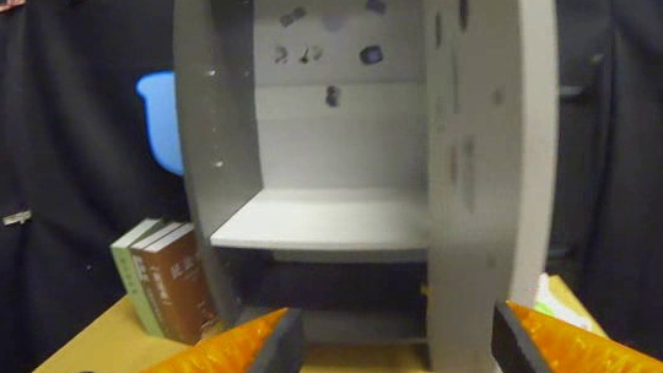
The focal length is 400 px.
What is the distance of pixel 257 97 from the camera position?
0.808 meters

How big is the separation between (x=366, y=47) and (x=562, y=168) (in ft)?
2.458

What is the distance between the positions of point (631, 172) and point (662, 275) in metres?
0.364

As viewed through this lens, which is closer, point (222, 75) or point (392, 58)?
point (222, 75)

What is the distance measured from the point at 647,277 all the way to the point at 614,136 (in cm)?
50.8

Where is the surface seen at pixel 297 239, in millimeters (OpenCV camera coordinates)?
(-50, 89, 576)

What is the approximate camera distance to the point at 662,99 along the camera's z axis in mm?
764

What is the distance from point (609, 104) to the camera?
38.75 inches

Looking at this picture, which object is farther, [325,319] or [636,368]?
[325,319]

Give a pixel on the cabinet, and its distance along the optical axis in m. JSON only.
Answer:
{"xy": [216, 87], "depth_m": 0.624}

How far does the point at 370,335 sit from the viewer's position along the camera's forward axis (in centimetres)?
60.4

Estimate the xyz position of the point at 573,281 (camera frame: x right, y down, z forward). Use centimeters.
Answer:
(82.4, 41.3, 119.4)

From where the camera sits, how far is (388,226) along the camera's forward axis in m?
0.604

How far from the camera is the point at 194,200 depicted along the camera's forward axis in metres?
0.563

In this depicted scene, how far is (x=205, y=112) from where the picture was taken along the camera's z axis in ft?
1.946

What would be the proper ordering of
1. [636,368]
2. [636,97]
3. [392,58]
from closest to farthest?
[636,368]
[392,58]
[636,97]

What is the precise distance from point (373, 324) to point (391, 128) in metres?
0.430

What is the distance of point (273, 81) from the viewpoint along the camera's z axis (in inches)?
31.30
